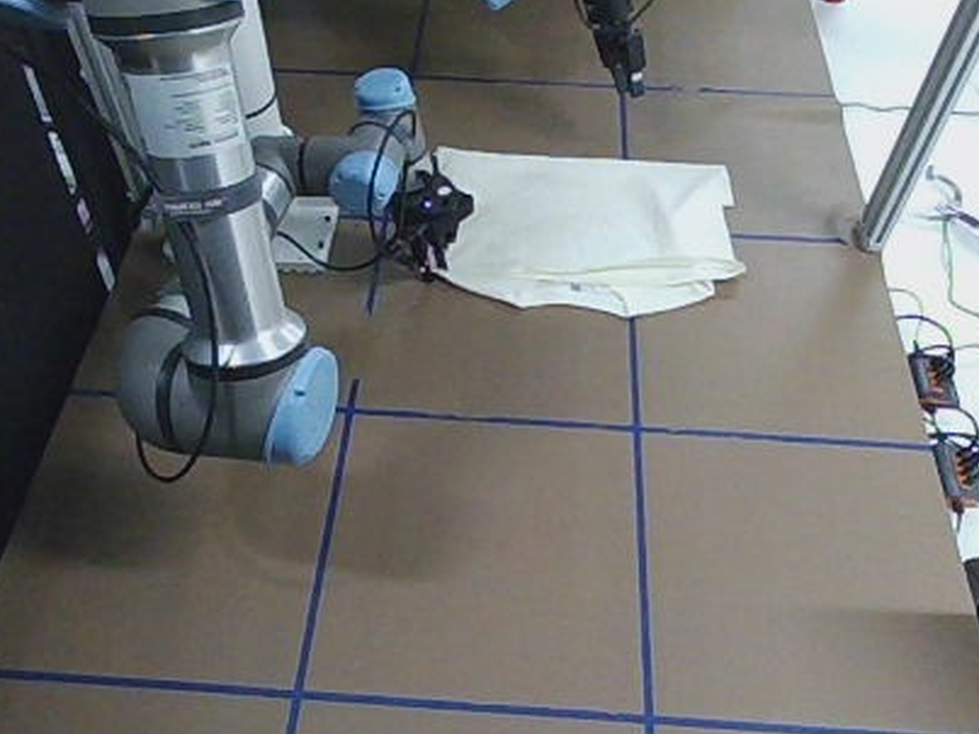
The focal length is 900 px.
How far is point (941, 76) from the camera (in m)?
1.190
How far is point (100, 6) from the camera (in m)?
0.638
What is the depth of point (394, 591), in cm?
109.4
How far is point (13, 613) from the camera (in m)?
1.074
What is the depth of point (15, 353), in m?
1.202
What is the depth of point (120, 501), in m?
1.166
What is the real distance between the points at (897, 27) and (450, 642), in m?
1.774
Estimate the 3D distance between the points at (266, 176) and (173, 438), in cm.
38.9
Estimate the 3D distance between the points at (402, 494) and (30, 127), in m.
0.691
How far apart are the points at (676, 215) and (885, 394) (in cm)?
43.2
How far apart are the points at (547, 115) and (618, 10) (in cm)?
28.6
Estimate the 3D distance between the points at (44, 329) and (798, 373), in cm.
108.1
